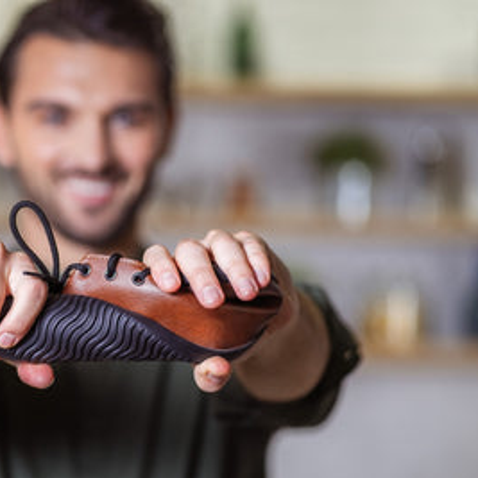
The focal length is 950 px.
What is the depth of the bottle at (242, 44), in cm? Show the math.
Opposite edges: (239, 10), (246, 81)
Real size: about 23.5 cm
Size in pixels = sqrt((246 - 239)^2 + (81 - 10)^2) = 71 px
Distance from the camera = focal length * real size / size in pixels = 950 * 23.5 / 71 = 314.4 cm
